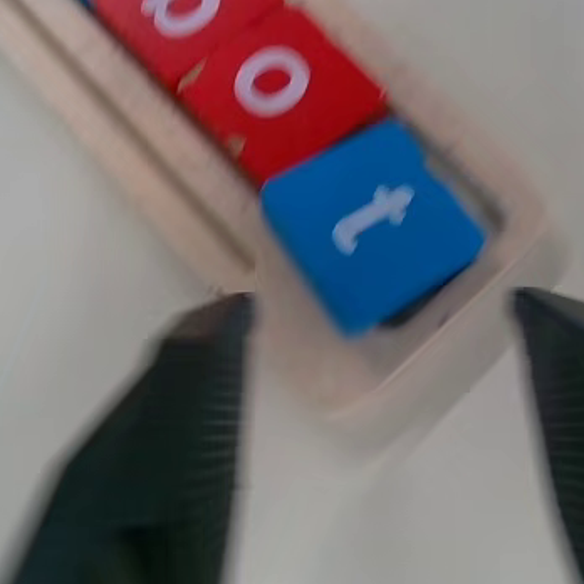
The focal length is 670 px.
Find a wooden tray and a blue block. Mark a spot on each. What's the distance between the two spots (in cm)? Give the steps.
Wooden tray: at (170, 170), depth ~ 14.3 cm
Blue block: at (375, 232), depth ~ 12.6 cm
Offset across the image ~ 4.6 cm
Depth offset = 14.3 - 12.6 = 1.7 cm
Straight-line distance = sqrt(offset across the image**2 + depth offset**2) = sqrt(4.6**2 + 1.7**2) = 4.9 cm
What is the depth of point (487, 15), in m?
0.157
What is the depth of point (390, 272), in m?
0.123
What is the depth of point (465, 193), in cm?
13.8
